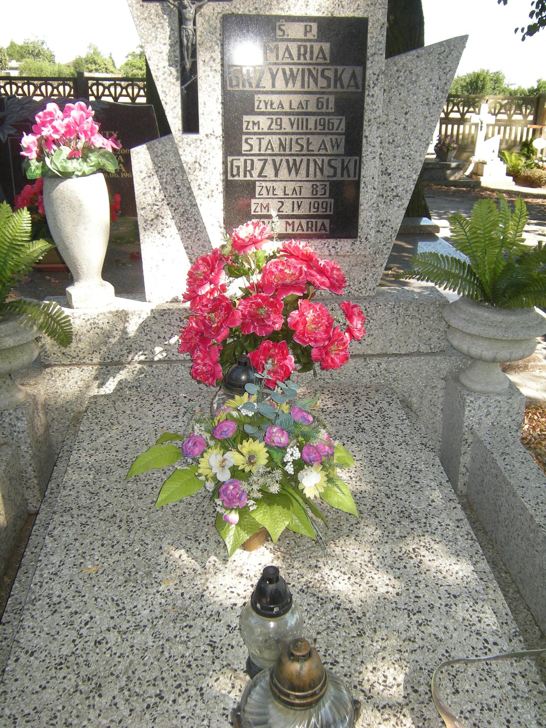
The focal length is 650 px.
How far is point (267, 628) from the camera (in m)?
1.084
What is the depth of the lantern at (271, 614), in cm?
114.0
